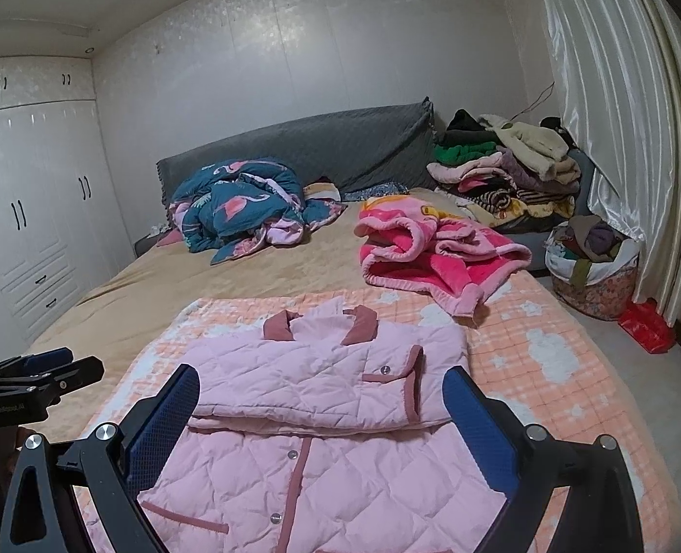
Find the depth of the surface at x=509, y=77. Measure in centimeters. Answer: 171.9 centimeters
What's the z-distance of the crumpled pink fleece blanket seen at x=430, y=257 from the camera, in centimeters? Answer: 77.0 centimeters
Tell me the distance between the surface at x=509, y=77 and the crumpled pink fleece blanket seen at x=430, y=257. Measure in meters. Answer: 2.151 meters
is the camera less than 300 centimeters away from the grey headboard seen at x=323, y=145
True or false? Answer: true
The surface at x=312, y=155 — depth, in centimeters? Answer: 195.1 centimeters
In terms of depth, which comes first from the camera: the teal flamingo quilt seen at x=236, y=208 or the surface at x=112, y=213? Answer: the teal flamingo quilt seen at x=236, y=208
